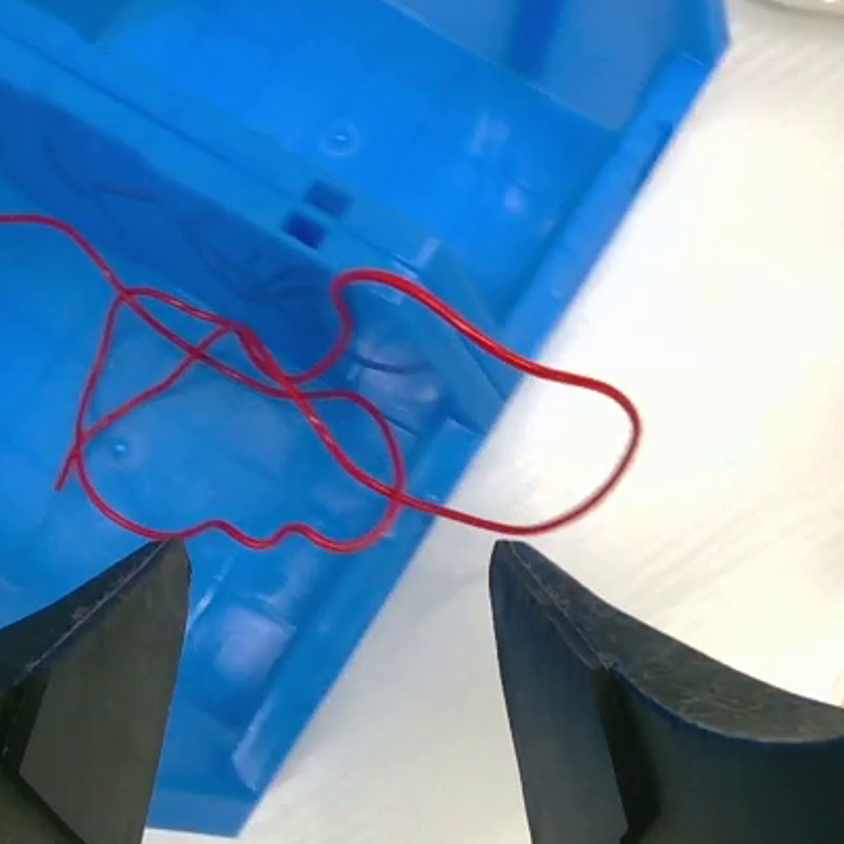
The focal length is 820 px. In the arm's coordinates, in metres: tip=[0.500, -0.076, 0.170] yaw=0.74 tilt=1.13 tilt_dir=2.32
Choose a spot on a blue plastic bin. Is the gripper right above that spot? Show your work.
Blue plastic bin: at (427, 78)
Going straight down, the gripper lands at: (362, 599)
Error right in the picture ≈ 0.026 m
Error up in the picture ≈ 0.213 m
Picture right, in the arm's axes = (cos(yaw), sin(yaw)) = (cos(0.74), sin(0.74)) = (0.738, 0.674)
Picture up, in the arm's axes = (-sin(yaw), cos(yaw)) = (-0.674, 0.738)
Move = error right · picture right + error up · picture up = 0.026 · (0.738, 0.674) + 0.213 · (-0.674, 0.738) = (-0.124, 0.175) m
Target = tip + move = (0.500, -0.076) + (-0.124, 0.175) = (0.376, 0.099) m
Length of the move = √((-0.124)² + 0.175²) = 0.214 m
Lined up (within 0.02 m)? 0.214 ≥ 0.02, so no
